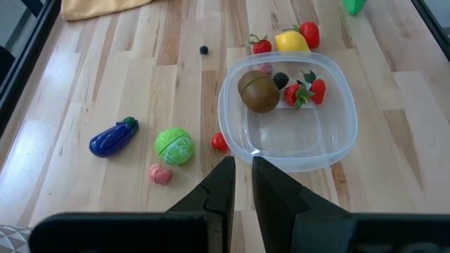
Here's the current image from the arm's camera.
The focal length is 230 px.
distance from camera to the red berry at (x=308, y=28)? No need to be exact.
roughly 15 inches
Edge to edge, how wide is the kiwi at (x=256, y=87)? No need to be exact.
roughly 2 inches
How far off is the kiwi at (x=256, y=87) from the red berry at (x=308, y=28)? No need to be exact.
roughly 6 inches
